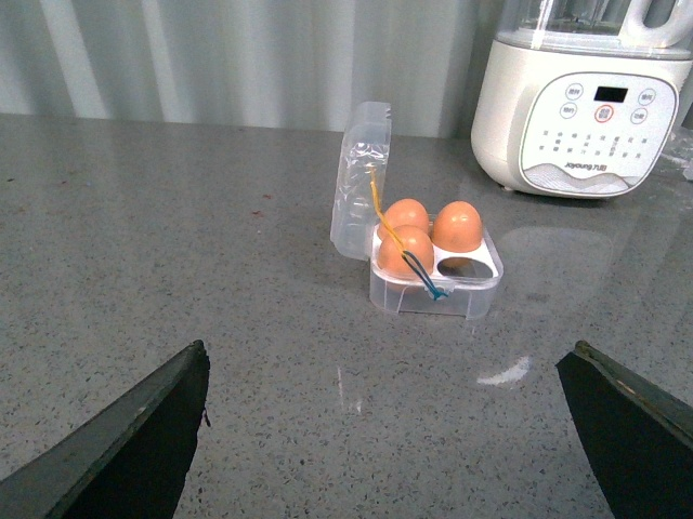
How wide must the gripper open to fit around the egg seen at [458, 229] in cm?
3.9
